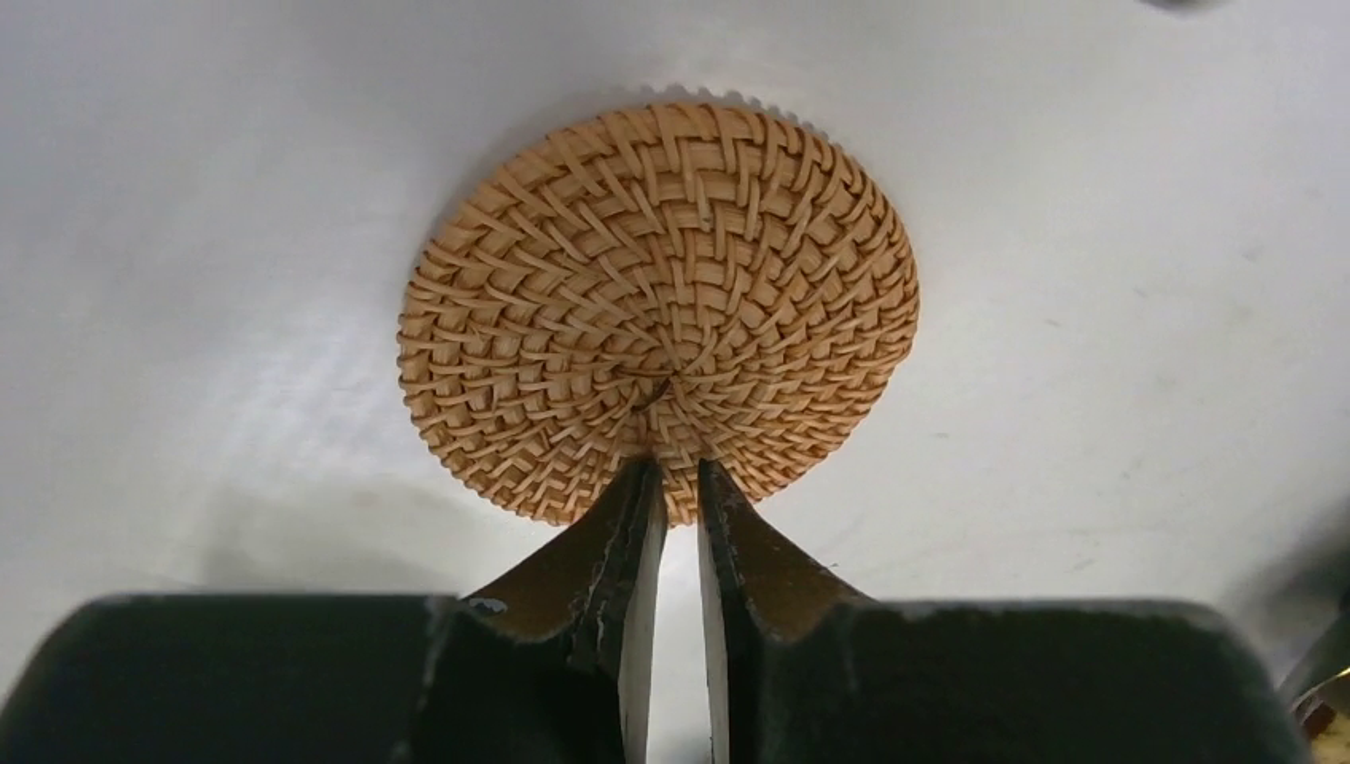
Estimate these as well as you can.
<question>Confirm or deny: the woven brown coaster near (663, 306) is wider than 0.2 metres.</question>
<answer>nope</answer>
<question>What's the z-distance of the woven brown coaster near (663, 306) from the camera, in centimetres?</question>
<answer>12.2 centimetres</answer>
